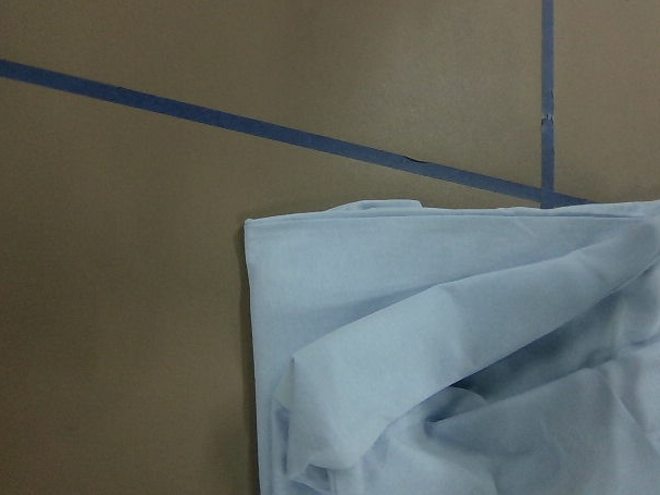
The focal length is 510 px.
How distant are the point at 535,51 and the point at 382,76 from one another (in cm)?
12.5

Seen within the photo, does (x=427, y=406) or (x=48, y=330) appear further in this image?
(x=427, y=406)

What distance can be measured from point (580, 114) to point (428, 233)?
16.1 centimetres

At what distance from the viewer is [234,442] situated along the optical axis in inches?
10.16

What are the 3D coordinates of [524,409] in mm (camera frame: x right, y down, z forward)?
(108, 90, 279)

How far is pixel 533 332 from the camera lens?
29.7cm

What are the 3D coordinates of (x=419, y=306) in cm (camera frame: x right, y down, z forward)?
(5.0, 3.3, 28.3)

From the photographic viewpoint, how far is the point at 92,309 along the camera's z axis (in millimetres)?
255

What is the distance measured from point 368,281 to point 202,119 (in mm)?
133

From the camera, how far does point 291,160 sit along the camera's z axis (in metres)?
0.299

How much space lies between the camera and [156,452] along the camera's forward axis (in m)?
0.248

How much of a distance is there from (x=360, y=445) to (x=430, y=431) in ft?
0.152

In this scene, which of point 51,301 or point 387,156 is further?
point 387,156

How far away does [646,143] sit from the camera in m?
0.373

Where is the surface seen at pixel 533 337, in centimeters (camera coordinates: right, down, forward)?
(12.0, 5.3, 29.7)

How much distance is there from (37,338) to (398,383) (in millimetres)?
182

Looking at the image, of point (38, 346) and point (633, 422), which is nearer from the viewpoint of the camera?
point (38, 346)

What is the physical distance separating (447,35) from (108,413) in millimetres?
314

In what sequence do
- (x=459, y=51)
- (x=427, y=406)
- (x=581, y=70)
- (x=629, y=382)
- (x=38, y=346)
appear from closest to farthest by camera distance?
(x=38, y=346)
(x=427, y=406)
(x=629, y=382)
(x=459, y=51)
(x=581, y=70)

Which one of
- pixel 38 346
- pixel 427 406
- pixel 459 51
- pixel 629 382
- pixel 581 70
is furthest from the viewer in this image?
pixel 581 70

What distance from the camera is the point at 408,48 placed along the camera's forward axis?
340mm

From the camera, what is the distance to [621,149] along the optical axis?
1.198ft

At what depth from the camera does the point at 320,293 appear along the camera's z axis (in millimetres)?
281
